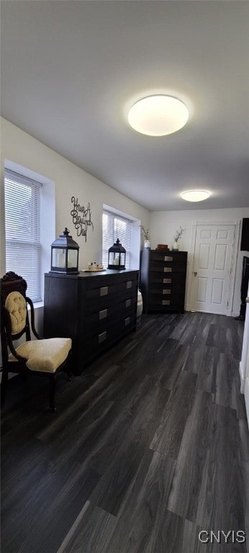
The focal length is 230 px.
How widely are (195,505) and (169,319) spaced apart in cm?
357

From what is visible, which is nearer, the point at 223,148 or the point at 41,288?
the point at 223,148

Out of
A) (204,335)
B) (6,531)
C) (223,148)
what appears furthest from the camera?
(204,335)

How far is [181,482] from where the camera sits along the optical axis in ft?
4.23

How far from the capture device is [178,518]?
1.11 m

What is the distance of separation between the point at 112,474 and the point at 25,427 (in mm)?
719

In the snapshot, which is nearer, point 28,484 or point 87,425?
point 28,484

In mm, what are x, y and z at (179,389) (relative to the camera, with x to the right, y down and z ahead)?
(532, 1094, 2191)

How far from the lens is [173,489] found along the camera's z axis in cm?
125

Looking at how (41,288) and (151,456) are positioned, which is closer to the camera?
(151,456)

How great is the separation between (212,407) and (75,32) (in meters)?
2.71

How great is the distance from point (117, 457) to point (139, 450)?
0.15 m

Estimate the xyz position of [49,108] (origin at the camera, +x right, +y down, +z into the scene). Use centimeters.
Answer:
(-59, -131, 177)

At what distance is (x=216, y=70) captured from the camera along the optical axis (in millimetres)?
1359

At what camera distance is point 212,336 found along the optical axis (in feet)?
12.3

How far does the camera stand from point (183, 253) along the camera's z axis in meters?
5.05

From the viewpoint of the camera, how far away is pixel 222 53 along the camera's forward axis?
1.25m

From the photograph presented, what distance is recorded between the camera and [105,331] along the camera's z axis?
280 cm

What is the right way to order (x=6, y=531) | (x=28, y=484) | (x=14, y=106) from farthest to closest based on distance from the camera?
1. (x=14, y=106)
2. (x=28, y=484)
3. (x=6, y=531)

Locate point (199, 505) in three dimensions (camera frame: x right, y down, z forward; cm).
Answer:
(39, 119, 117)

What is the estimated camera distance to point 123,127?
200 cm

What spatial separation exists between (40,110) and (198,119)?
4.17ft

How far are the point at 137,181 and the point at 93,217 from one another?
862 millimetres
